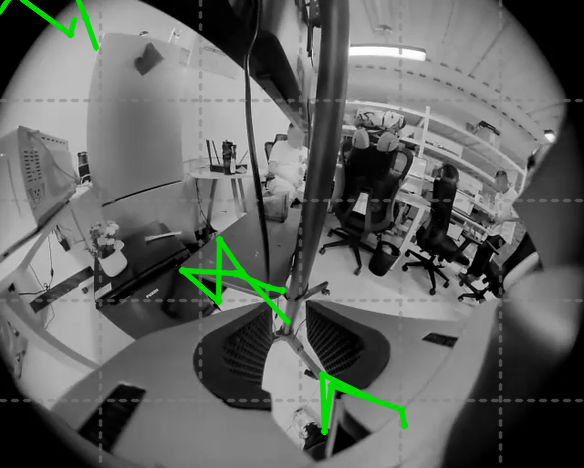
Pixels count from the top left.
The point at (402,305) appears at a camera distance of 0.90 m.
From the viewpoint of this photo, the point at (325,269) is 1.17 m away.
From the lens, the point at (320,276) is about 1.11 m away.
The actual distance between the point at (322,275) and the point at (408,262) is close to 1.22 m.
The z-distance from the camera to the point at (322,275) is 1.11 m.
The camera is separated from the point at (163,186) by 0.63 m.
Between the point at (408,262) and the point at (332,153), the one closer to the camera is the point at (332,153).
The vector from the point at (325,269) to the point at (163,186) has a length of 1.34 m.
